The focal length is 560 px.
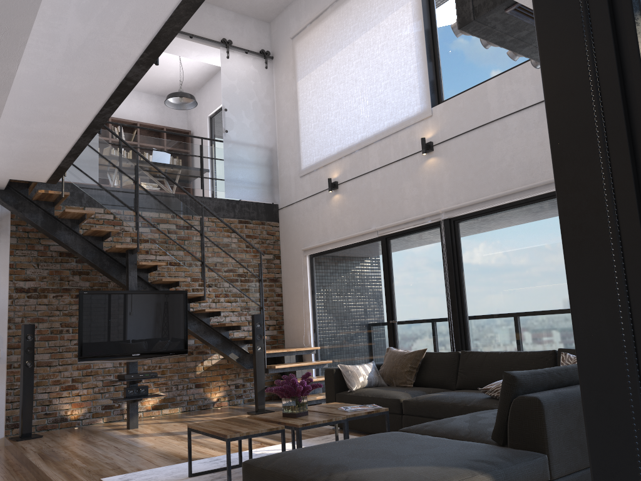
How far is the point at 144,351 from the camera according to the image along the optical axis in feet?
20.3

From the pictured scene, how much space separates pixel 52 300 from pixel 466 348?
478cm

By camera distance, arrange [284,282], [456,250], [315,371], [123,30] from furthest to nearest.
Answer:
[284,282]
[315,371]
[456,250]
[123,30]

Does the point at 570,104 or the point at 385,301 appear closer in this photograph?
the point at 570,104

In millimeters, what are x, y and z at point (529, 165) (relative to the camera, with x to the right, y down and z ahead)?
(1920, -764, 5089)

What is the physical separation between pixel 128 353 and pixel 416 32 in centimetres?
483

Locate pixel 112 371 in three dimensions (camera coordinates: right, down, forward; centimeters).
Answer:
(-256, 151, 686)

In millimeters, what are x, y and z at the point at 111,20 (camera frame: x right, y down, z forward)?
(-1133, -1240, 3012)

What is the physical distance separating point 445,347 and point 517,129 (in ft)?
7.69

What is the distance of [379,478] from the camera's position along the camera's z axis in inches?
82.4

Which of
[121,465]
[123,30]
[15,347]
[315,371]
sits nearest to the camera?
[123,30]

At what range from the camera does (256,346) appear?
22.5ft

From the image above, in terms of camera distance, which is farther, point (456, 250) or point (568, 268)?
point (456, 250)

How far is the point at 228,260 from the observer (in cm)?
694

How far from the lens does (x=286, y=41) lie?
8.68m

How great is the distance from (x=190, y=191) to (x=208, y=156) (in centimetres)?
327

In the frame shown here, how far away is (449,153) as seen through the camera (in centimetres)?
588

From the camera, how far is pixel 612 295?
904mm

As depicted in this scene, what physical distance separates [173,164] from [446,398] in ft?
17.2

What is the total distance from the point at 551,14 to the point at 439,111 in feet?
17.0

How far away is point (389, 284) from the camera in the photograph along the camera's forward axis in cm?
664

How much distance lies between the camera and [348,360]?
7218 mm

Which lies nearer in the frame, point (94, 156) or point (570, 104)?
point (570, 104)
